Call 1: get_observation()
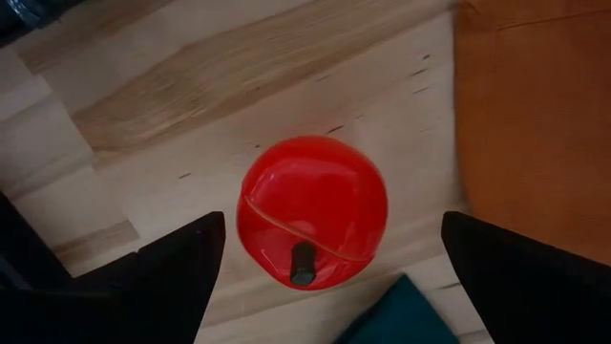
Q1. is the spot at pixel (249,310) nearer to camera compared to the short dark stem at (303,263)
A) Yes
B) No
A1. B) No

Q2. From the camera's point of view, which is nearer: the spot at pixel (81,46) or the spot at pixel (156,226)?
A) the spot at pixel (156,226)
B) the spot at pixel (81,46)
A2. B) the spot at pixel (81,46)

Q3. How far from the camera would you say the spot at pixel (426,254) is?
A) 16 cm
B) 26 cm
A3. A) 16 cm

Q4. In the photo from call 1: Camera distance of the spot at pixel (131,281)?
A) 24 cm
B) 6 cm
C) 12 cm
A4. B) 6 cm

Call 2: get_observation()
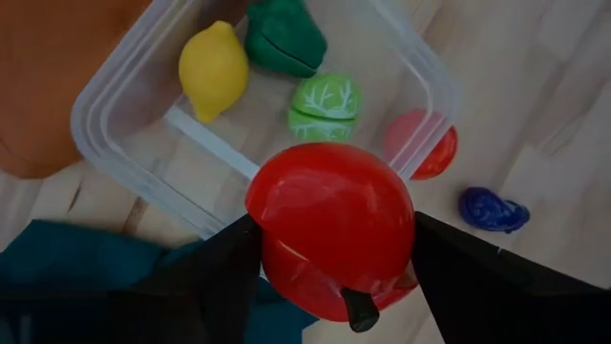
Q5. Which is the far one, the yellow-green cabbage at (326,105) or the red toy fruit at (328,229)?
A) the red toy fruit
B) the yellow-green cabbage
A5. B) the yellow-green cabbage

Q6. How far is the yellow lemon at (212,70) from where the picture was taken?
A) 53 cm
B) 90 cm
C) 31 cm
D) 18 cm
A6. D) 18 cm

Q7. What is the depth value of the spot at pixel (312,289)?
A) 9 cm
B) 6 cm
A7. A) 9 cm

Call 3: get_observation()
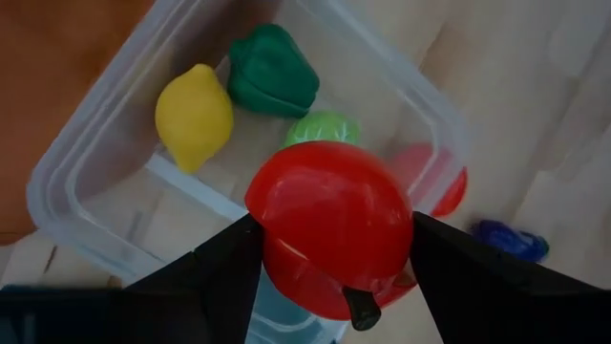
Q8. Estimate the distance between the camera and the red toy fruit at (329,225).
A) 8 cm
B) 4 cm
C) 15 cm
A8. A) 8 cm

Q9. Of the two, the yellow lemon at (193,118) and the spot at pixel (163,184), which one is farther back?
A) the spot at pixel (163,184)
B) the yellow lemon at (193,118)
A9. A) the spot at pixel (163,184)

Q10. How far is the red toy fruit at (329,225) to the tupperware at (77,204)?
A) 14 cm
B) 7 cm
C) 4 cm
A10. A) 14 cm

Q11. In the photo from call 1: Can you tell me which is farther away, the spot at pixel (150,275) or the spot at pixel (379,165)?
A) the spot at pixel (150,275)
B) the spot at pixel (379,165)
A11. B) the spot at pixel (379,165)

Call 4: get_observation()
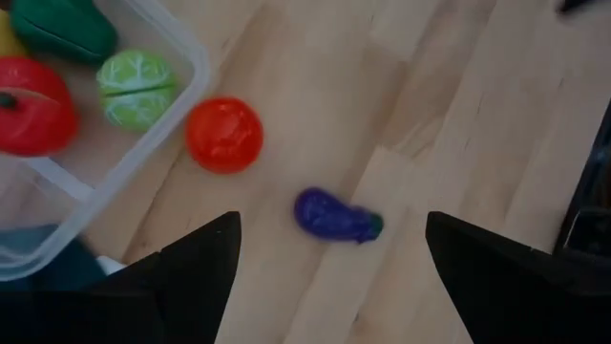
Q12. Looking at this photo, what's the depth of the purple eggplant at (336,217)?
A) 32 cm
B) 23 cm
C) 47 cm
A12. B) 23 cm

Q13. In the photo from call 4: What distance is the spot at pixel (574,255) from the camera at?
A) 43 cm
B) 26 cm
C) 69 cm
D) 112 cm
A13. B) 26 cm

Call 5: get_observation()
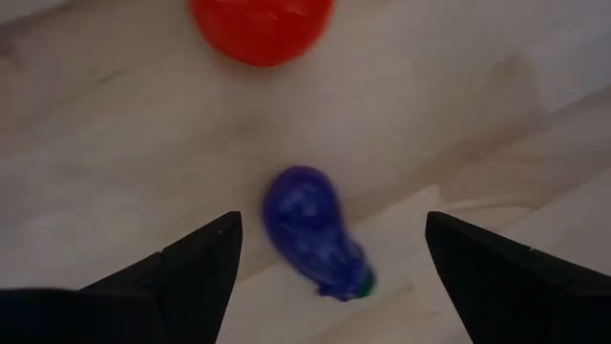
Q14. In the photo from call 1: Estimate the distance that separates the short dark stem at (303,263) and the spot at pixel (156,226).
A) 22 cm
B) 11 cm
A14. B) 11 cm

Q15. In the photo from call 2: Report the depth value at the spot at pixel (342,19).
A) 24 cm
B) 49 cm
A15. A) 24 cm

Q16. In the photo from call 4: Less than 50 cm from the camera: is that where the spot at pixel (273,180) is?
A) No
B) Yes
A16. B) Yes

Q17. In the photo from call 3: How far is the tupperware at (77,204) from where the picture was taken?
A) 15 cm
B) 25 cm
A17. A) 15 cm

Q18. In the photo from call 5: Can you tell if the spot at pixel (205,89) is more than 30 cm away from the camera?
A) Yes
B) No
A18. B) No

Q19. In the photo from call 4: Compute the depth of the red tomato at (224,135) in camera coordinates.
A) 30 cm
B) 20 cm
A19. B) 20 cm

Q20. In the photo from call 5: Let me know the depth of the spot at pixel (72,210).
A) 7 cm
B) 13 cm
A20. B) 13 cm

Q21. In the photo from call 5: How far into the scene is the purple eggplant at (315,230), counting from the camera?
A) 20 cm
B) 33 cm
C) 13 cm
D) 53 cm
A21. C) 13 cm

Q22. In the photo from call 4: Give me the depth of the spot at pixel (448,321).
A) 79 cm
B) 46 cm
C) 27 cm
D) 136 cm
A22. C) 27 cm

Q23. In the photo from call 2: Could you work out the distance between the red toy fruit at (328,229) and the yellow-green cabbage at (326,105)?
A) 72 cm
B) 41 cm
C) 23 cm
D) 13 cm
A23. D) 13 cm

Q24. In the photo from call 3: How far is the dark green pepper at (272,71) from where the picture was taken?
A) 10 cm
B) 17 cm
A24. B) 17 cm

